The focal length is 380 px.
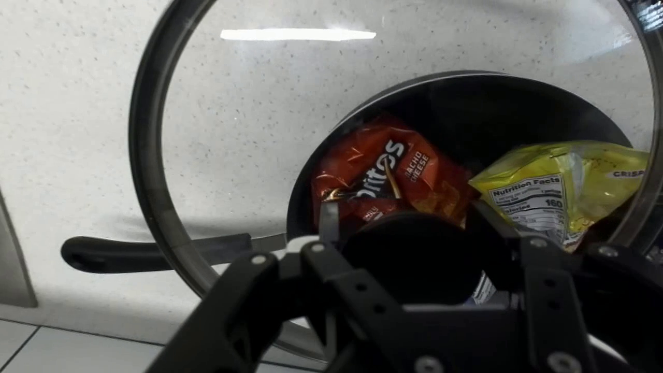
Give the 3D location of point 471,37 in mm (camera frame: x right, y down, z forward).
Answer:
(103, -110, 287)

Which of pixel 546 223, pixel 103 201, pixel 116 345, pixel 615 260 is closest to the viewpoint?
pixel 615 260

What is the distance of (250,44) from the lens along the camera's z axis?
0.302 m

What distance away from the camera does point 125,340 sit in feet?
1.684

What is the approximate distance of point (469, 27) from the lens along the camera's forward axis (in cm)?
28.3

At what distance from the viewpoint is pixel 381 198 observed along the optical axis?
30.5cm

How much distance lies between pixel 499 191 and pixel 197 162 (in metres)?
0.266

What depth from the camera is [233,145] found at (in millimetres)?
349

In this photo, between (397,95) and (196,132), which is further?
(196,132)

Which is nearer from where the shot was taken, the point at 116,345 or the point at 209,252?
the point at 209,252

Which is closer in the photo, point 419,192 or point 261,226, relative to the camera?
point 419,192

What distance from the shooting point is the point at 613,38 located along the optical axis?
280mm

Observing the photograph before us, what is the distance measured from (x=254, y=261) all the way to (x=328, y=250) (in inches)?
0.91

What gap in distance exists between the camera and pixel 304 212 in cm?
31.2

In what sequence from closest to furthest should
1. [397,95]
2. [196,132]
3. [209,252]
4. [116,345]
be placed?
[397,95] < [209,252] < [196,132] < [116,345]

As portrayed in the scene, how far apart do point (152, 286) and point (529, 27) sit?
18.50 inches

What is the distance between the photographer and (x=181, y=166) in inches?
14.35

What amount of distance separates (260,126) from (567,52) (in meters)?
0.253

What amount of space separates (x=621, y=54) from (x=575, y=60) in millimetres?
32

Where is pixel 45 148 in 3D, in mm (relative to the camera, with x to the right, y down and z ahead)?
(-280, -33, 366)

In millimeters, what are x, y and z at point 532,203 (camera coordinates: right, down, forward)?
(145, 16, 278)

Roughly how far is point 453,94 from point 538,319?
9.50 inches

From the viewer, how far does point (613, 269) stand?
10.9cm
